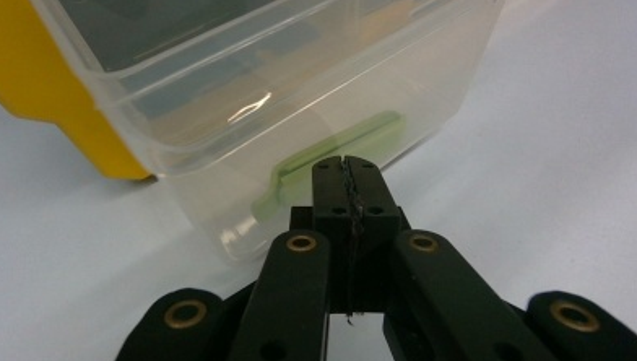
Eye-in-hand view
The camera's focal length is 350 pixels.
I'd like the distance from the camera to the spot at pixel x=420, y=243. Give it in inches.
3.0
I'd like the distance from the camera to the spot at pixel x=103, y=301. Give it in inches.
5.3
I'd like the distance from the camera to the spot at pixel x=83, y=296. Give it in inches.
5.3
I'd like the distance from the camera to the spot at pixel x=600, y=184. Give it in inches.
6.0
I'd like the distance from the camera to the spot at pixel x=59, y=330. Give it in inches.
5.0
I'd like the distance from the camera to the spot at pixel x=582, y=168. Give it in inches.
6.3
